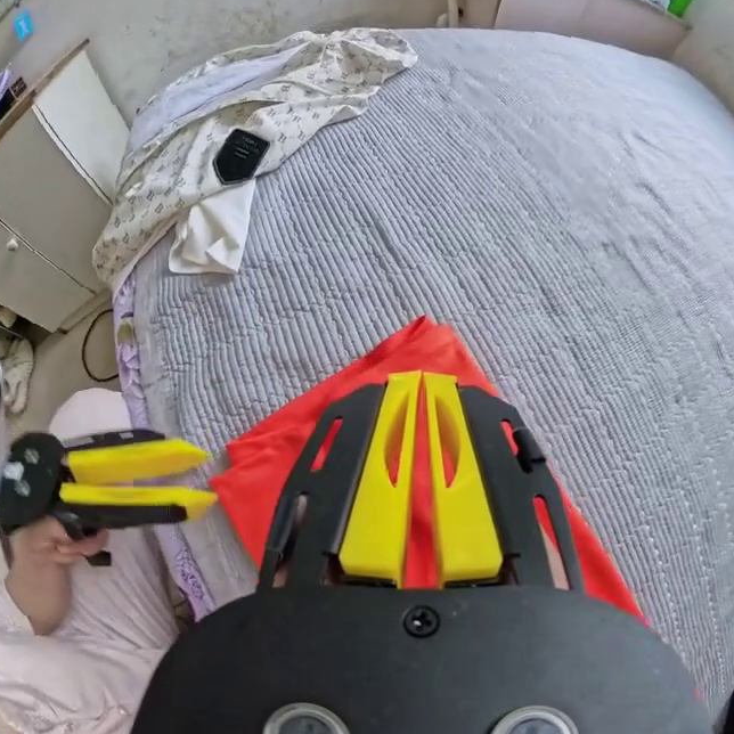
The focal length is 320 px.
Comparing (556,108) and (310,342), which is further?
(556,108)

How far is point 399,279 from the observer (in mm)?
296

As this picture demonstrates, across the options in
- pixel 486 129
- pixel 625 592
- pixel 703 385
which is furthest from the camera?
pixel 486 129

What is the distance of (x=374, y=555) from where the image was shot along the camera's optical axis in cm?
6.1

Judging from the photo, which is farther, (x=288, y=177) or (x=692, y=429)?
(x=288, y=177)

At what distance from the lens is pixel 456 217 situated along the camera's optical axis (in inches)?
12.38

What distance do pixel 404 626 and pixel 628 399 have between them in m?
0.317

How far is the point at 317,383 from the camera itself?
0.895 ft

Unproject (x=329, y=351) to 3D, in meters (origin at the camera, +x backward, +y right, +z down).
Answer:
(-0.279, -0.032, -0.013)

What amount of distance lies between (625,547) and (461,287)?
11.70 inches

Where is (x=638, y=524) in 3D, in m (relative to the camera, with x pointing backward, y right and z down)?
(-0.205, 0.248, 0.150)

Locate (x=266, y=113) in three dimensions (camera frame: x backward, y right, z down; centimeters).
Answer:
(-32.6, -14.0, -31.7)

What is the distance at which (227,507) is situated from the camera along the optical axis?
0.808ft

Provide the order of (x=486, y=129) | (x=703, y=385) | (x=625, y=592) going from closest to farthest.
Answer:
(x=625, y=592) → (x=703, y=385) → (x=486, y=129)

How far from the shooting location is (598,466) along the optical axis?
228 millimetres

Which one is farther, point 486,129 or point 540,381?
point 486,129

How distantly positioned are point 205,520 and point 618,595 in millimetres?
378

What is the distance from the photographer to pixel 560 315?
273mm

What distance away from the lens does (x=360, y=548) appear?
0.062 metres

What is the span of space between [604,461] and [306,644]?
29.4cm

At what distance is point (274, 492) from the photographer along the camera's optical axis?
0.245 metres

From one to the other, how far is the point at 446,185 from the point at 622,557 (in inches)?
17.20

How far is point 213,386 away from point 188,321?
8.1 cm
